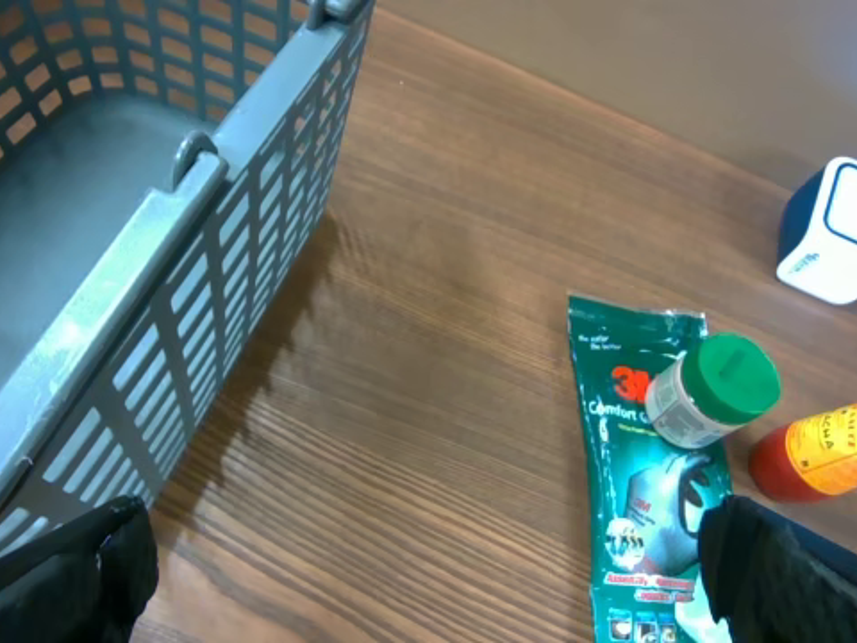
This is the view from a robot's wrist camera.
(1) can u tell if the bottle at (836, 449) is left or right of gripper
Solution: right
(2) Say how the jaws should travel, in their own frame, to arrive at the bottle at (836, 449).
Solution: right by 0.287 m, then down by 0.191 m, then forward by 0.261 m
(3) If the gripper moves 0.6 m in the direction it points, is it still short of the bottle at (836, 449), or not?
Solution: nope
